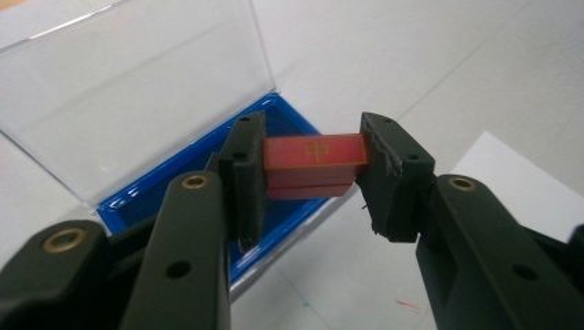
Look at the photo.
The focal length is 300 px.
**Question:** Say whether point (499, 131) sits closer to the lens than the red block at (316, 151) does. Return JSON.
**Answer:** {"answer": false}

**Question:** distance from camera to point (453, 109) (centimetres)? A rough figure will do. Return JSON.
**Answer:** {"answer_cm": 23}

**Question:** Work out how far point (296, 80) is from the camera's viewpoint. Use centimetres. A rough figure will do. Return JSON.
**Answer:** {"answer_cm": 24}

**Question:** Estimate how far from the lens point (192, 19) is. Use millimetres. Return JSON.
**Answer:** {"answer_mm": 263}

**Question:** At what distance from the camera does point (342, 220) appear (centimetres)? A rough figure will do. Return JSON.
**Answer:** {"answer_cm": 19}

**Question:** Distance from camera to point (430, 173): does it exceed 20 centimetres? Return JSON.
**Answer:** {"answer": false}

